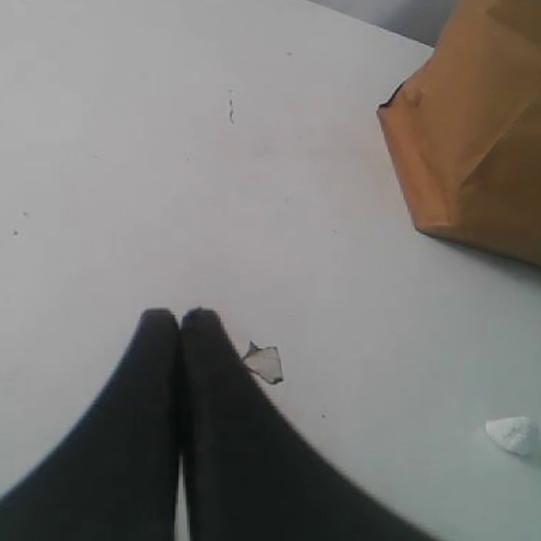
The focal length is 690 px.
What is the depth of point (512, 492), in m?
0.316
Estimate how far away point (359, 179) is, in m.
0.470
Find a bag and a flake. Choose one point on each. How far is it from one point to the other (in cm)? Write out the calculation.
Bag: pixel (522, 80), depth ≈ 38.1 cm
Flake: pixel (264, 361), depth ≈ 32.1 cm
Offset across the image ≈ 20.3 cm
Depth offset = 38.1 - 32.1 = 6.0 cm
Distance = √(offset across the image² + depth offset²) = √(20.3² + 6.0²) = 21.2 cm
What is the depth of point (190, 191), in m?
0.398
